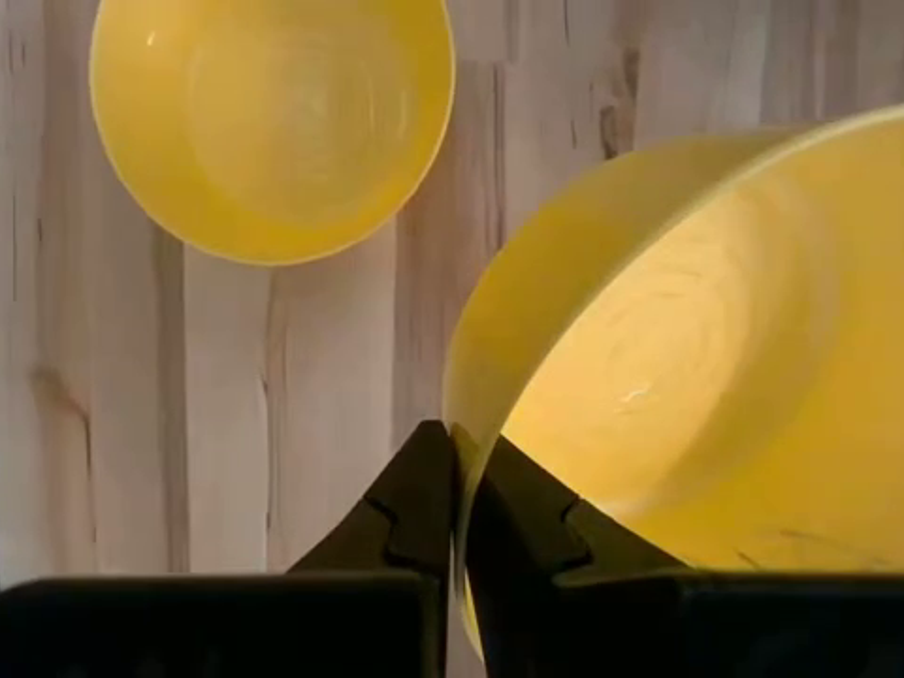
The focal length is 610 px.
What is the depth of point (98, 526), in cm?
27.3
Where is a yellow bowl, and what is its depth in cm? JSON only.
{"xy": [272, 100], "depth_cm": 23.6}
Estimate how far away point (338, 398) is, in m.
0.253
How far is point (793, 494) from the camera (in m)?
0.139
